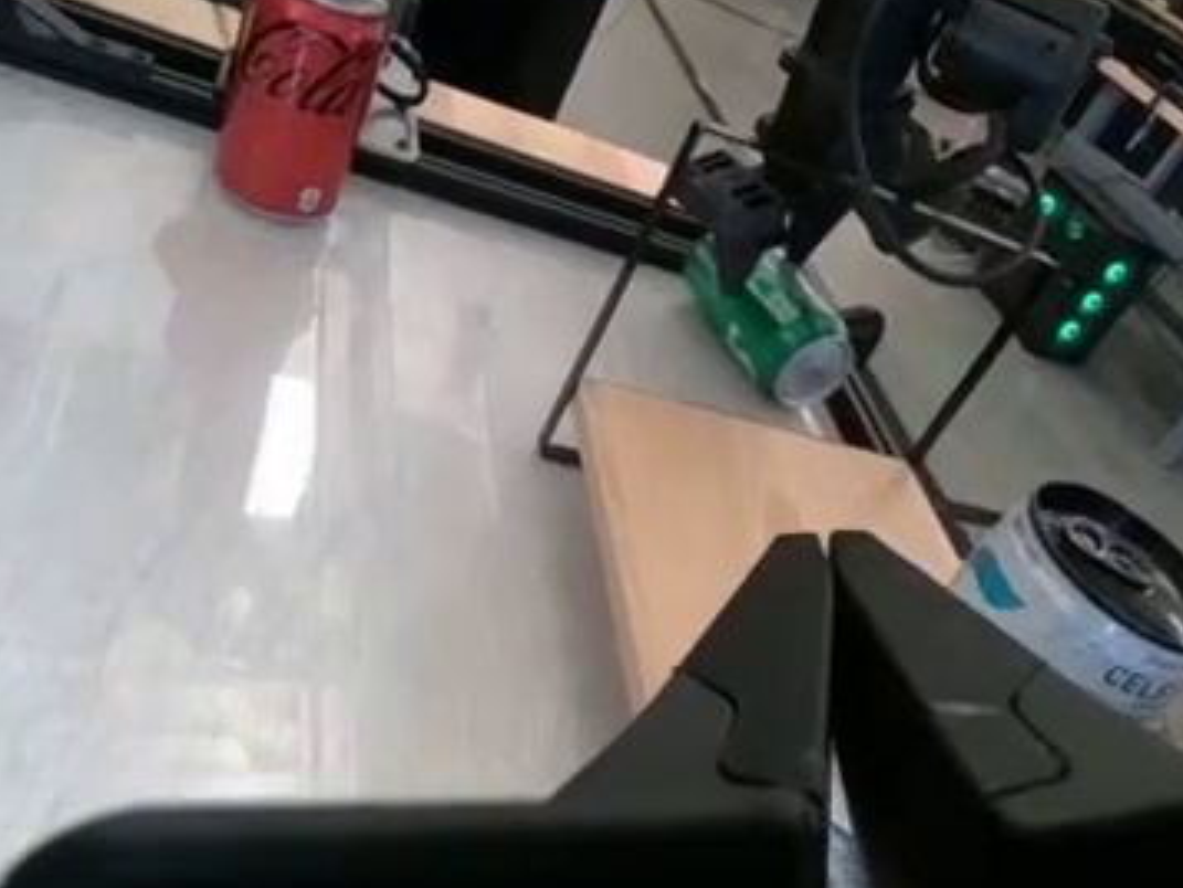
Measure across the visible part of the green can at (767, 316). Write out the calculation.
True span ≈ 6.2 cm
Endpoints: (729, 346), (808, 285)
Span in pixels = sqrt((808 - 729)^2 + (346 - 285)^2) = 100 px
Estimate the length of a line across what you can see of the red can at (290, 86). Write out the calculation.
True span ≈ 7.0 cm
Endpoints: (229, 67), (365, 110)
Span in pixels = sqrt((365 - 229)^2 + (110 - 67)^2) = 143 px
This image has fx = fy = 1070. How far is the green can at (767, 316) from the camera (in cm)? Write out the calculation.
Depth = focal length * true span / span in pixels = 1070 * 6.2 / 100 = 66.3 cm
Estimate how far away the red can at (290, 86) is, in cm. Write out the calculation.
Depth = focal length * true span / span in pixels = 1070 * 7.0 / 143 = 52.4 cm
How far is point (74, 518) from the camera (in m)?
0.375
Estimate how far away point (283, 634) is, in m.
0.378
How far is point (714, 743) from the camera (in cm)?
6.4
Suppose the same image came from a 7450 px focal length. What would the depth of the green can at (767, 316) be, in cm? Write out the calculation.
Depth = focal length * true span / span in pixels = 7450 * 6.2 / 100 = 461.9 cm
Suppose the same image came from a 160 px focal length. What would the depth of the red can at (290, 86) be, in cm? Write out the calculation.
Depth = focal length * true span / span in pixels = 160 * 7.0 / 143 = 7.8 cm
